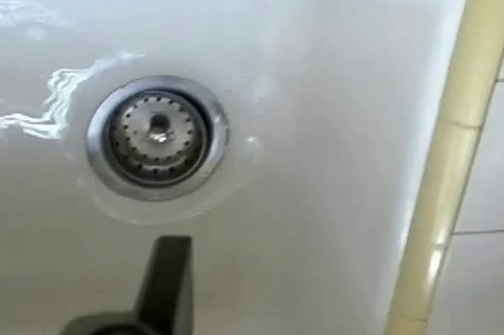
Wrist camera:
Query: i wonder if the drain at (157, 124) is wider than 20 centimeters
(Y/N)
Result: N
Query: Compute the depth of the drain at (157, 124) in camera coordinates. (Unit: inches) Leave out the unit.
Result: 24
